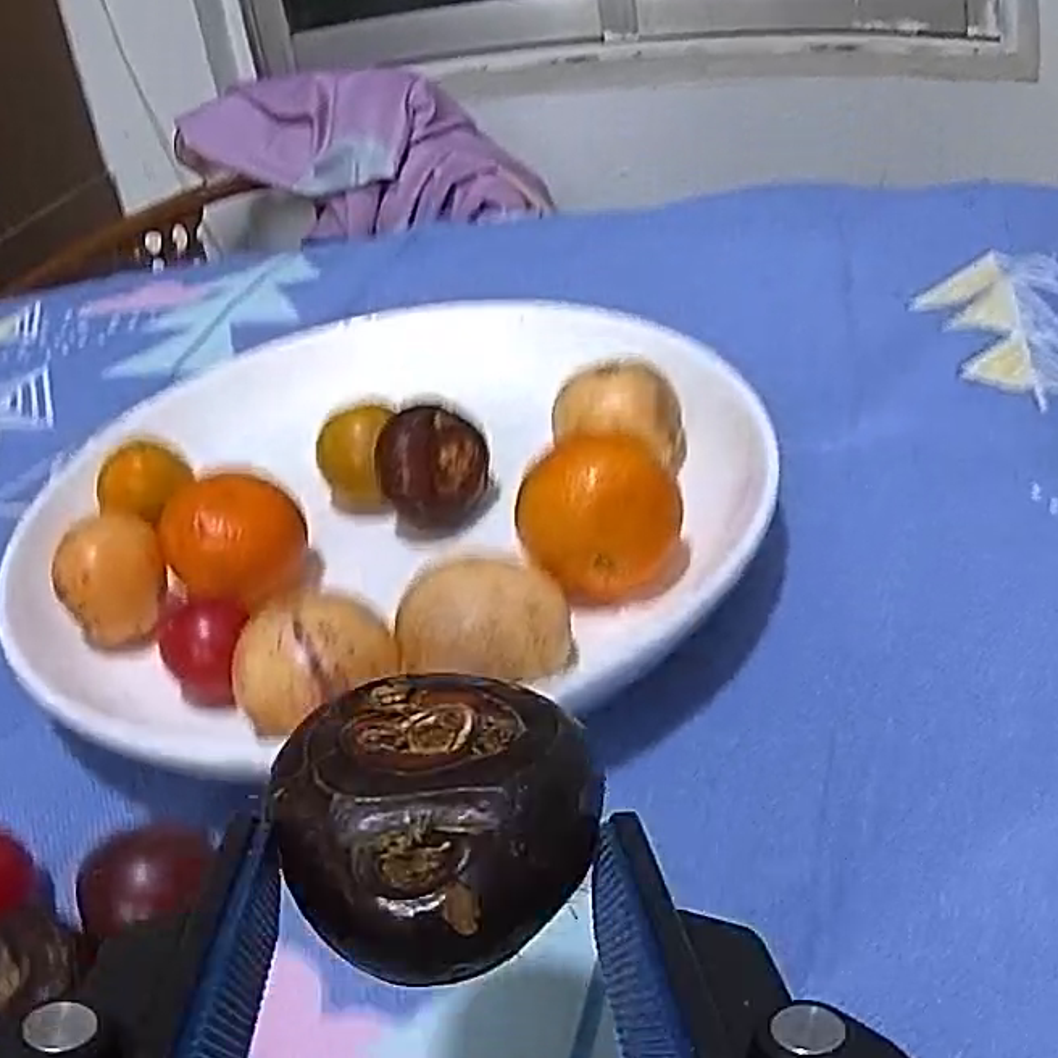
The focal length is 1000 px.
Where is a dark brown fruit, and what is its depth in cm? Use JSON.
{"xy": [433, 821], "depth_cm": 11.6}
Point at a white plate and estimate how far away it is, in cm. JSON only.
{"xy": [733, 410], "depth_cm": 31.3}
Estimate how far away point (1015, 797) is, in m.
0.214
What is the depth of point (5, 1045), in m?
0.074
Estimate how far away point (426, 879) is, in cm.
11.3
